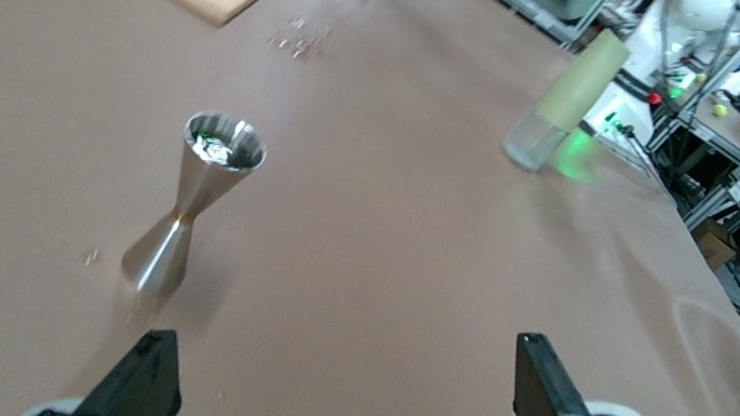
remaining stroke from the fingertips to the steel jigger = 16.8 cm
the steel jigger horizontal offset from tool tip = 9.9 cm left
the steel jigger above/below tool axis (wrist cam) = 0.5 cm up
